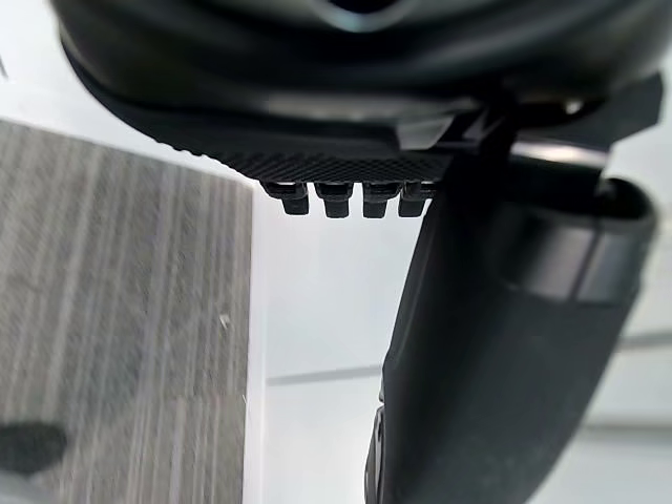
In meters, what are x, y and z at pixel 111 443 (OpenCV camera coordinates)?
(-0.346, 0.253, 0.448)

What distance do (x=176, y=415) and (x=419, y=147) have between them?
0.591 m

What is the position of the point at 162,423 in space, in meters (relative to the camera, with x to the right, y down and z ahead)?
(-0.295, 0.242, 0.487)

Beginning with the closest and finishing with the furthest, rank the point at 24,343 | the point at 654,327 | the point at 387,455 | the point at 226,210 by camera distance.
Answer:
the point at 387,455
the point at 654,327
the point at 24,343
the point at 226,210

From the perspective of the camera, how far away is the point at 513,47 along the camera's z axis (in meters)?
0.038

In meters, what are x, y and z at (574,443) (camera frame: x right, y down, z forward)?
(0.099, 0.078, 0.139)

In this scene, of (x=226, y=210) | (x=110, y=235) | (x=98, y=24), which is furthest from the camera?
(x=226, y=210)

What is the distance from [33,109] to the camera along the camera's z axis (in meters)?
0.475

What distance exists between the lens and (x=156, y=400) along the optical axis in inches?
19.33

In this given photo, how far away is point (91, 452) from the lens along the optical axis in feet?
1.422

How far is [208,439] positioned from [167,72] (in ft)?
1.968

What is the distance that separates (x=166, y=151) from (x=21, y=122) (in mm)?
212

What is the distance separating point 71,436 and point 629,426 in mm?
608

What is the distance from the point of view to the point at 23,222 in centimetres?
46.3

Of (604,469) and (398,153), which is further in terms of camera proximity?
(604,469)

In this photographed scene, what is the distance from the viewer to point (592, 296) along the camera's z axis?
0.040m

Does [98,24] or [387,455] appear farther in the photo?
[387,455]

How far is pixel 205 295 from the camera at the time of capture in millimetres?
573

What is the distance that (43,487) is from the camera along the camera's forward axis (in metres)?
0.395

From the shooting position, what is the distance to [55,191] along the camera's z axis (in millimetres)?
495

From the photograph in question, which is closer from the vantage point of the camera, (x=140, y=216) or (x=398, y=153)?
(x=398, y=153)

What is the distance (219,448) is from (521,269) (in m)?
0.613

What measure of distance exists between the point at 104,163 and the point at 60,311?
263mm
